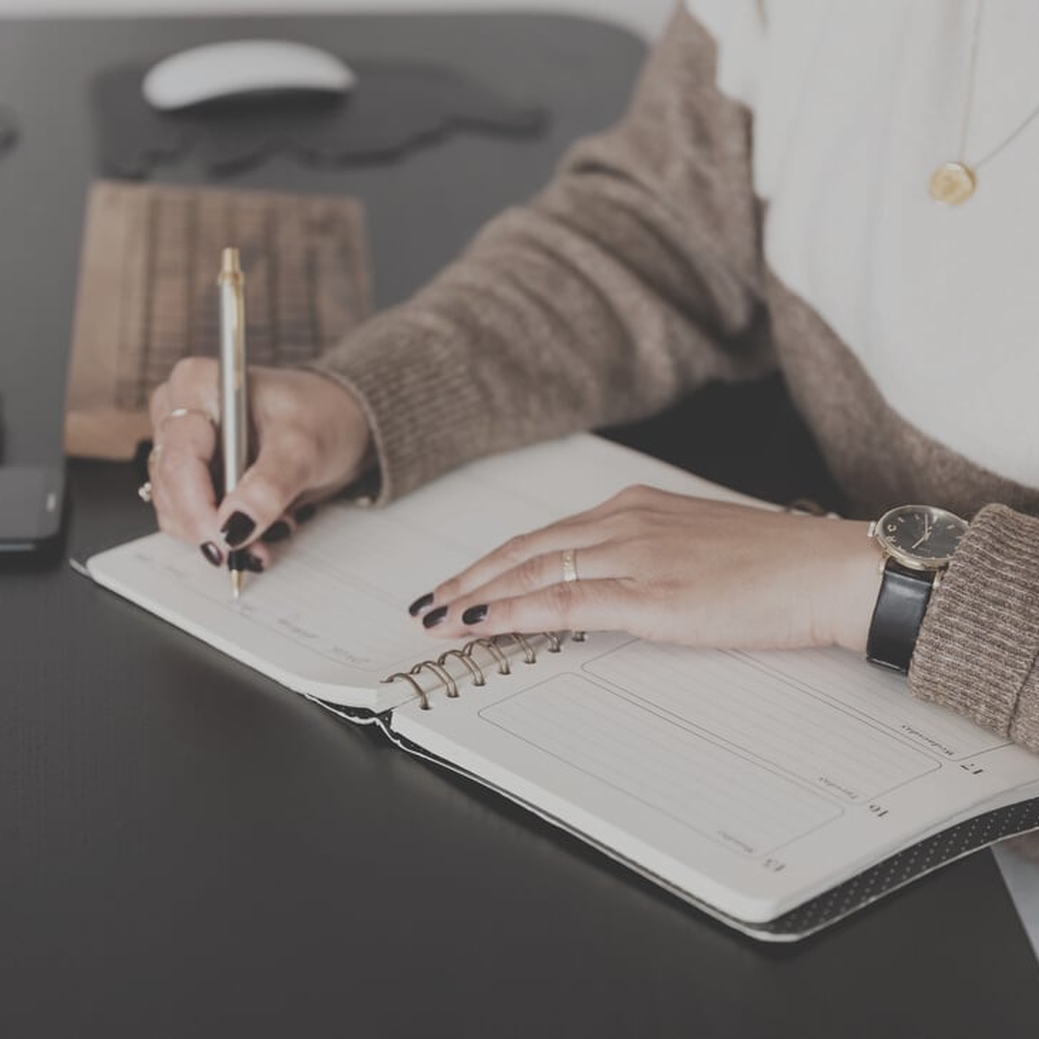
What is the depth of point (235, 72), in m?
1.375
